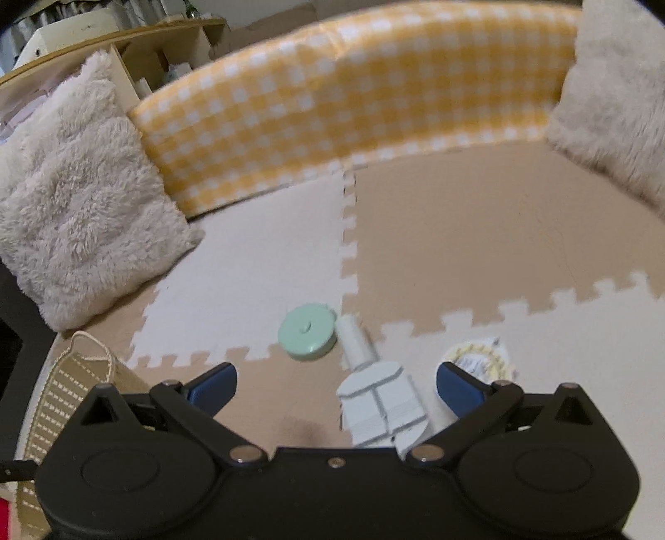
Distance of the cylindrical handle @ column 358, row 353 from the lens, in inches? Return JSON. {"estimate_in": 8.1}
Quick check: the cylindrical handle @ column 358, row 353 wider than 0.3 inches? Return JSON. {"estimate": true}
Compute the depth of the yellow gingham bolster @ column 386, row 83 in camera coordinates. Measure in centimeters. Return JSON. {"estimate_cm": 32.0}
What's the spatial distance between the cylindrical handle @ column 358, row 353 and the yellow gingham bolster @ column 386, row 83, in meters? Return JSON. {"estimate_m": 0.322}
